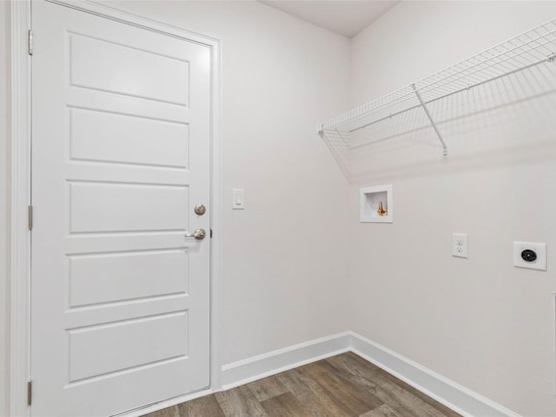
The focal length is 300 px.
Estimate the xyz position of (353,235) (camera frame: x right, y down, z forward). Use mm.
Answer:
(586, 208, 2323)

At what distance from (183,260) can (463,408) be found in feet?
5.56

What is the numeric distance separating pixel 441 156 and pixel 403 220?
45cm

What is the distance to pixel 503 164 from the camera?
1.42 meters

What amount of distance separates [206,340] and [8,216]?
116 centimetres

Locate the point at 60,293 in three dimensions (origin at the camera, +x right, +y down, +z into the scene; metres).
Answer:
(-1.04, 0.41, 1.49)

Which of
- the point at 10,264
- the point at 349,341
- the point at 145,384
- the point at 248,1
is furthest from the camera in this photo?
the point at 349,341

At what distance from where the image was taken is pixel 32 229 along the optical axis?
144 centimetres

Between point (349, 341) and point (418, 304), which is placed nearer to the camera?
point (418, 304)

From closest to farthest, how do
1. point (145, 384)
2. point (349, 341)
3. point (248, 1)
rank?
point (145, 384) → point (248, 1) → point (349, 341)

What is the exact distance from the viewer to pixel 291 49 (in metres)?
2.13

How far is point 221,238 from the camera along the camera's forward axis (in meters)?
1.85

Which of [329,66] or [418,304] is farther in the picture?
[329,66]

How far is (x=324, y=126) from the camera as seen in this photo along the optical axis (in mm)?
2219

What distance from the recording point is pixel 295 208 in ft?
6.99

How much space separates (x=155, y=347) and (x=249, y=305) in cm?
57

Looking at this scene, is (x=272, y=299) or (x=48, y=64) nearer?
(x=48, y=64)

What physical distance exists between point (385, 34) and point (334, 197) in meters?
1.17

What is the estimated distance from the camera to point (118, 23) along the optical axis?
1.62 meters

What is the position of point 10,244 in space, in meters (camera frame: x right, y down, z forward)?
(-1.20, 0.16, 1.41)

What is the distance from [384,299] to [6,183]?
218 centimetres

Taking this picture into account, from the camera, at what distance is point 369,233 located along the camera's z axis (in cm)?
217

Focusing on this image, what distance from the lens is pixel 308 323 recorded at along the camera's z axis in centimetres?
217
